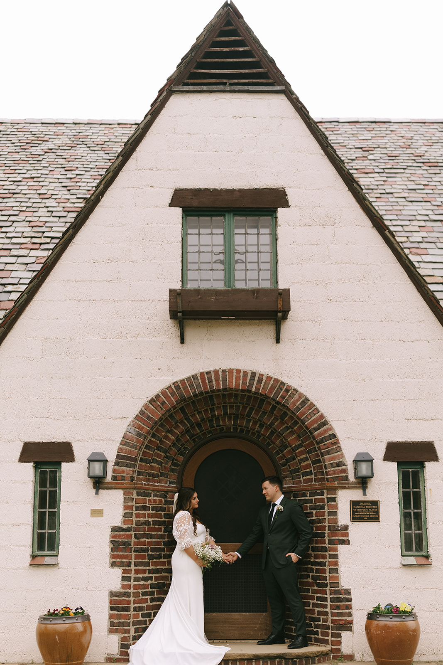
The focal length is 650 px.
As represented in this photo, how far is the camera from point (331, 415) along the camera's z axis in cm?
838

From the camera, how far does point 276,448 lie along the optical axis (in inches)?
350

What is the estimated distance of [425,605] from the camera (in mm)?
7926

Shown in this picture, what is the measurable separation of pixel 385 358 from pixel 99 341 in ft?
12.3

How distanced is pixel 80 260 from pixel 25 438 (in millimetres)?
2424

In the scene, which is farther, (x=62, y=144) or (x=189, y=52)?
(x=62, y=144)

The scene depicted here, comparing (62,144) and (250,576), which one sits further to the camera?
(62,144)

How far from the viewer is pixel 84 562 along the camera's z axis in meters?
7.96

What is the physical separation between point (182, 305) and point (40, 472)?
2770 mm

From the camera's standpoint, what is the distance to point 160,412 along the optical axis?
834cm

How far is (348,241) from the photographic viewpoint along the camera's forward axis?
348 inches

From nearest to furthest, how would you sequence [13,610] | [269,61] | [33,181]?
[13,610]
[269,61]
[33,181]

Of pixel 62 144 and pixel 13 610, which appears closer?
pixel 13 610

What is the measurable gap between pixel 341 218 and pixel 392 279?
3.57 feet

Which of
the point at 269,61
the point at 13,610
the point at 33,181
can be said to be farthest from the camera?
the point at 33,181

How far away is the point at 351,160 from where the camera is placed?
38.8 ft

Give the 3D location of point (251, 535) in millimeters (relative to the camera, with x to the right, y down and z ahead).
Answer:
(385, 2607, 8414)

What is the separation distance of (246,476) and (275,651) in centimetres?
228

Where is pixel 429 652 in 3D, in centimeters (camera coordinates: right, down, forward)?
(250, 384, 784)

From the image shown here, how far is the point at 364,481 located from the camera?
8.14 metres

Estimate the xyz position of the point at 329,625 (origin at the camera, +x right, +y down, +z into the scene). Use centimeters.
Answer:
(131, 355, 792)

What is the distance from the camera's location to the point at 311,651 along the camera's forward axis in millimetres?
7633

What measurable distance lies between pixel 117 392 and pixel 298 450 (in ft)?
8.18
